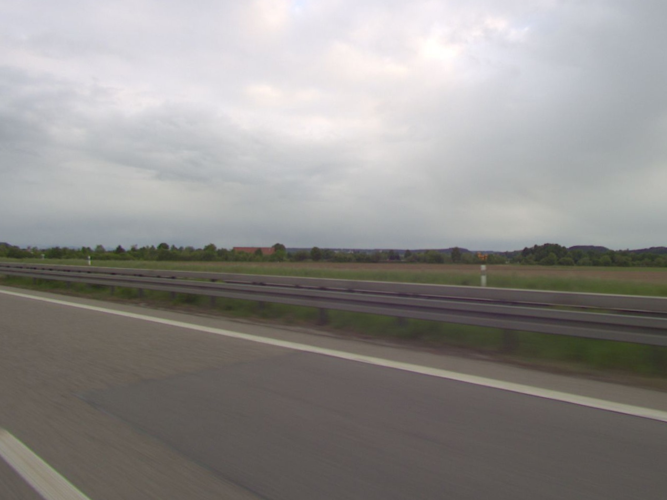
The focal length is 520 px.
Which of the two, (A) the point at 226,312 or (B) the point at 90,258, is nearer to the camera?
(A) the point at 226,312

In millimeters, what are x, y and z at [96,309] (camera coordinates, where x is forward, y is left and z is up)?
(13669, 5795, -1421)

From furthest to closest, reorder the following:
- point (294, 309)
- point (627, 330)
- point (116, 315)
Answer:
point (116, 315), point (294, 309), point (627, 330)

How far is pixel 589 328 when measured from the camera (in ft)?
20.1

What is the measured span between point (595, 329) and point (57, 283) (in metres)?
20.2

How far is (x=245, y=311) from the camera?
38.5 feet

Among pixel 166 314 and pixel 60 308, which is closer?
pixel 166 314

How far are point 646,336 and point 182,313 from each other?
9.89 metres

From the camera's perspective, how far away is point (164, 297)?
15273mm

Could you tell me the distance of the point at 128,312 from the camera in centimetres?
1303

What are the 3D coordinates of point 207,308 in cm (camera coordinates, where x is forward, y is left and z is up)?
(1329, 304, -137)

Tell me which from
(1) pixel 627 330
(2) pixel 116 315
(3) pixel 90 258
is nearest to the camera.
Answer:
(1) pixel 627 330

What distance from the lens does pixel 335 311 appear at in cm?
1069

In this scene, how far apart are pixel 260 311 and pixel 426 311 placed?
470 cm

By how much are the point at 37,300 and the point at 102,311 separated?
4.69m

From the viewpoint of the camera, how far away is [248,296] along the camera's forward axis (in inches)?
447

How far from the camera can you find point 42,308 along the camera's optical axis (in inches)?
557

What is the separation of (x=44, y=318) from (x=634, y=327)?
1164 centimetres

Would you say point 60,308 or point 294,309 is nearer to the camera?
point 294,309

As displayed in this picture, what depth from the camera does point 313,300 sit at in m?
9.93

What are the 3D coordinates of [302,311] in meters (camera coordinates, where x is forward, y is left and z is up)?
(11.20, 0.62, -1.25)

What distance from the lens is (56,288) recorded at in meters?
20.8

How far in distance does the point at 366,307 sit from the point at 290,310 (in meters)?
2.93
